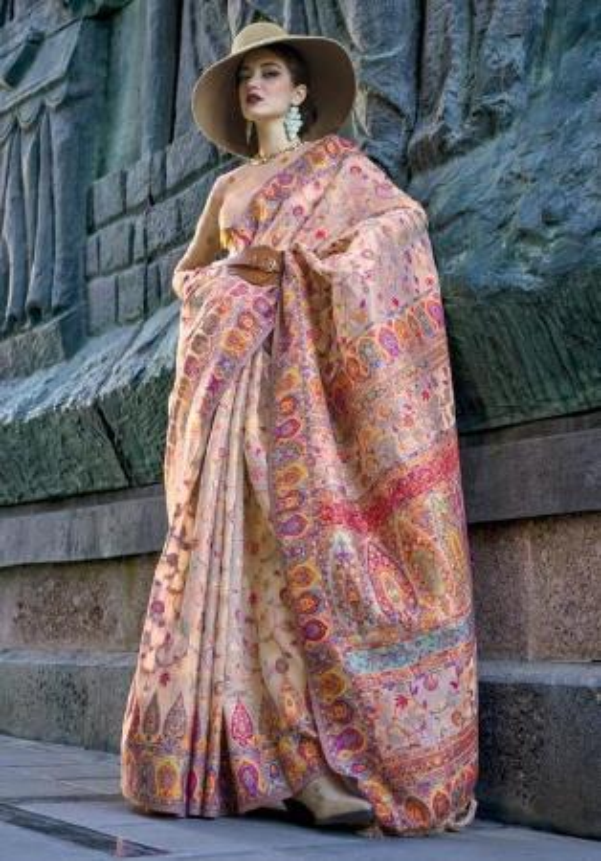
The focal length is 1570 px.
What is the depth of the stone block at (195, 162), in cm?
664.5
